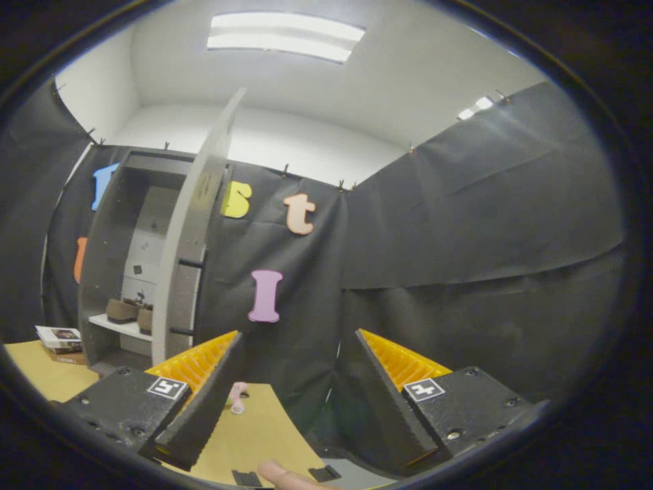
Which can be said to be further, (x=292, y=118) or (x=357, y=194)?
(x=292, y=118)

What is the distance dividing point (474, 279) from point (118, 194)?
1.189 m

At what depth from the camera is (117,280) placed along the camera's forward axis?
21.79 inches

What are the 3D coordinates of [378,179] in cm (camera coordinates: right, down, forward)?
(30.3, -42.6, 119.9)

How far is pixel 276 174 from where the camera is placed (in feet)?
4.522

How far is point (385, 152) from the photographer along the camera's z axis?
2.182 m

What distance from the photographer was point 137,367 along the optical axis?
440 millimetres

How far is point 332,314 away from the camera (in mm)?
1286

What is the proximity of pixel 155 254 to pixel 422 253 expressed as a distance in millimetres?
1047

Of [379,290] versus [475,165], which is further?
[379,290]

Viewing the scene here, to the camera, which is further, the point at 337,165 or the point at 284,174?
the point at 337,165

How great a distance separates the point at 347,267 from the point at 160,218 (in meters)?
1.045

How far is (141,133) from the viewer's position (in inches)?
50.44

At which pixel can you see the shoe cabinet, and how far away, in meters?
(128,273), 0.600 meters

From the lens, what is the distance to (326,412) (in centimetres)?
107.9

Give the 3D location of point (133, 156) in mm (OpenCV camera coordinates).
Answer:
(-630, -363, 480)

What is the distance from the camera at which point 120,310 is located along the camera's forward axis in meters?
0.441

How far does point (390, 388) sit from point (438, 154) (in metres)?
0.979

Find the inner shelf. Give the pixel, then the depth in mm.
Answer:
(117, 327), 382 mm
